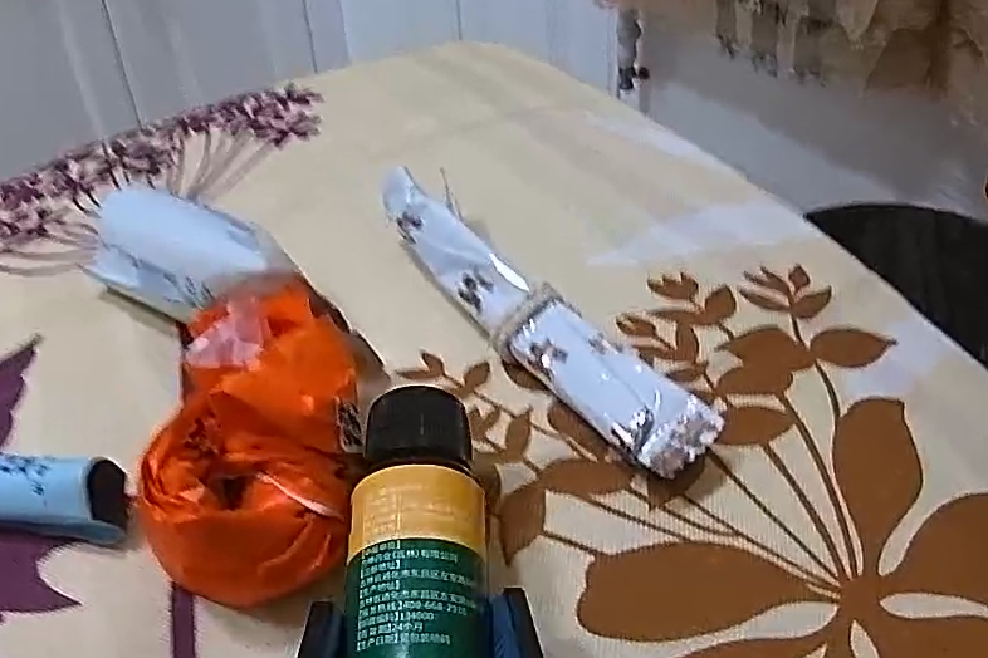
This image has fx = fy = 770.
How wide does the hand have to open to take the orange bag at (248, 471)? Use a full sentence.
The width of the orange bag at (248, 471) is 1.4 in.
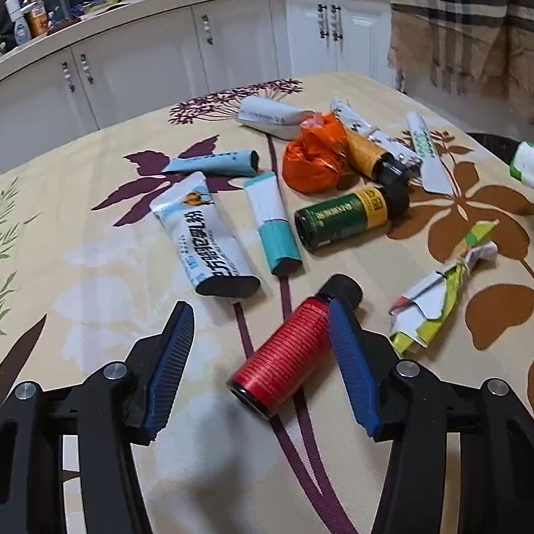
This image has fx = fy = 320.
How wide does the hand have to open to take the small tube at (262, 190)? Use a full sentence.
The width of the small tube at (262, 190) is 0.7 in.
